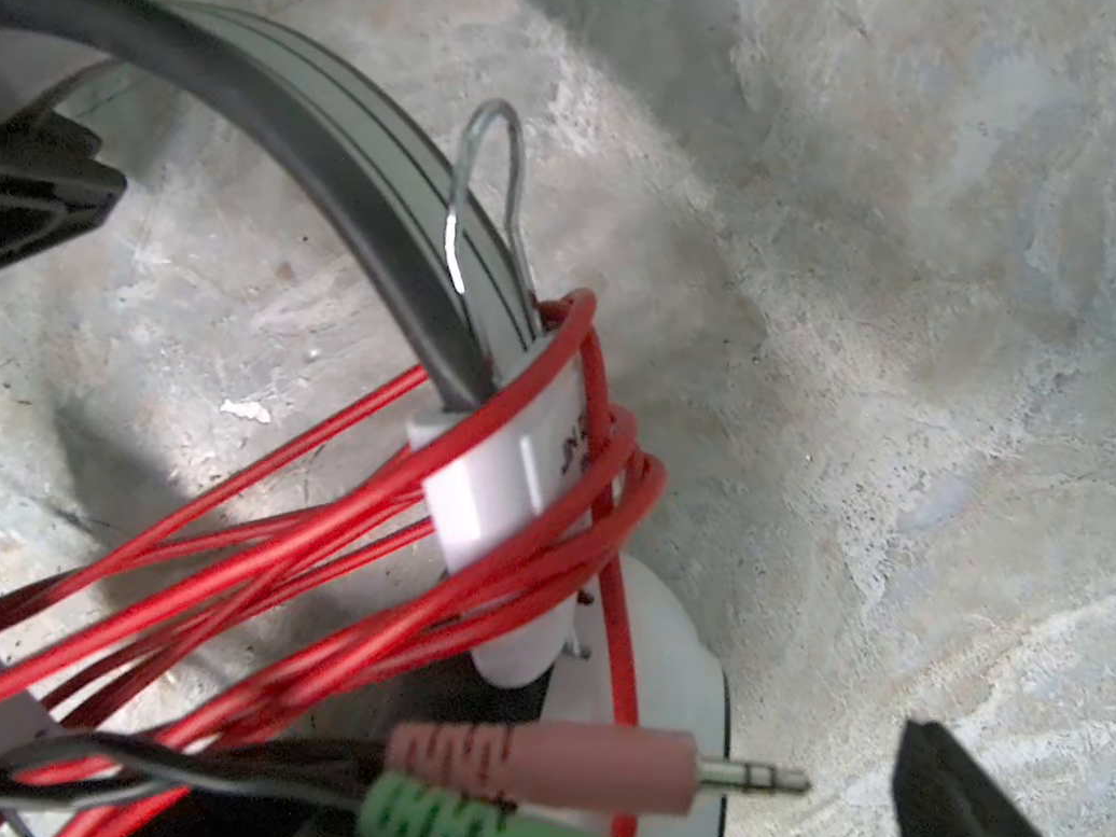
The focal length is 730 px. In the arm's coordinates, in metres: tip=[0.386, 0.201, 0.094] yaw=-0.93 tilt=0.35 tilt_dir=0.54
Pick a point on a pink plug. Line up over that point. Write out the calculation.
Pink plug: at (553, 763)
Spot straight below the gripper: (643, 518)
Error right in the picture ≈ -0.011 m
Error up in the picture ≈ 0.014 m, ignoring height (the point only appears below the landing spot because of the viewpoint)
Picture right, in the arm's axes = (cos(yaw), sin(yaw)) = (cos(-0.93), sin(-0.93)) = (0.598, -0.802)
Picture up, in the arm's axes = (-sin(yaw), cos(yaw)) = (0.802, 0.598)
Move = error right × picture right + error up × picture up = -0.011 × (0.598, -0.802) + 0.014 × (0.802, 0.598) = (0.005, 0.017) m
Target = tip + move = (0.386, 0.201) + (0.005, 0.017) = (0.391, 0.218) m
Length of the move = √(0.005² + 0.017²) = 0.018 m
Lined up already (within 0.02 m)? 0.018 < 0.02, so yes
